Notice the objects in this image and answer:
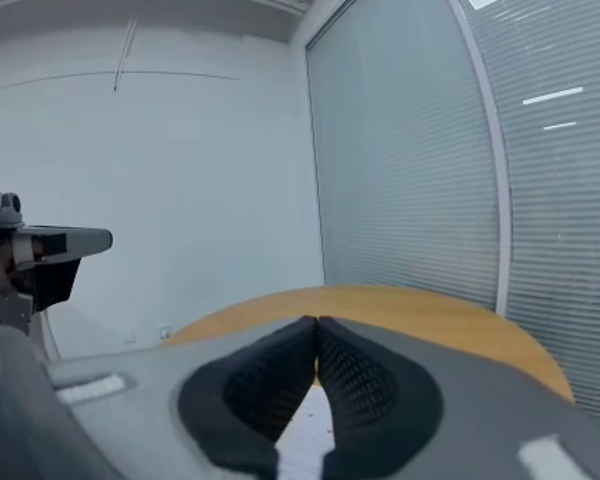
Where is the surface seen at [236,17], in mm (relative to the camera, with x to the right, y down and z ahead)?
(-626, -1944, 1304)

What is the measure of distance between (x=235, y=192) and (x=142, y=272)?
0.815m

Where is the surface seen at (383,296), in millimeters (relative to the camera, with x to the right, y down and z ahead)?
(321, 226, 801)

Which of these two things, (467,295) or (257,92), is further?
(257,92)

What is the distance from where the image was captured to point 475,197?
597 mm

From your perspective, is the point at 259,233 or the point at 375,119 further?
the point at 259,233

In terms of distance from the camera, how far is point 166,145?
4.062ft

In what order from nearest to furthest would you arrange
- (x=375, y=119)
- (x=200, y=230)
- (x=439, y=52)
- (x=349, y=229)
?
(x=439, y=52) → (x=375, y=119) → (x=349, y=229) → (x=200, y=230)

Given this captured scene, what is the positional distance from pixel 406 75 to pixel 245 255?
4.677ft

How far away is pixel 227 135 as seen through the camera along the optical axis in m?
1.398

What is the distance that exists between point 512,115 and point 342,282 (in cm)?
121.5

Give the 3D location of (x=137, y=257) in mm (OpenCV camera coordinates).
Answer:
(-1039, 140, 1237)

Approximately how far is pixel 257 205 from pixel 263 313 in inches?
36.41

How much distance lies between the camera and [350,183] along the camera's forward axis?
1161 mm

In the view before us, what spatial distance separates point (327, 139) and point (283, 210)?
614 mm

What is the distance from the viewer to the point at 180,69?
3.935 ft

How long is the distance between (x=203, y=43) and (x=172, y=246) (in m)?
1.583

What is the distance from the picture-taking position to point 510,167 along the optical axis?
46.7 cm

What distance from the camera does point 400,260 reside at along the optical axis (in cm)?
94.1

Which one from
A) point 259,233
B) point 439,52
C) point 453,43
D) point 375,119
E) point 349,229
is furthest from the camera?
point 259,233

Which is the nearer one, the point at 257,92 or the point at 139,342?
the point at 139,342

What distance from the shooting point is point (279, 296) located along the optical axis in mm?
931

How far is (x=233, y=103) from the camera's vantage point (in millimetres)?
1390
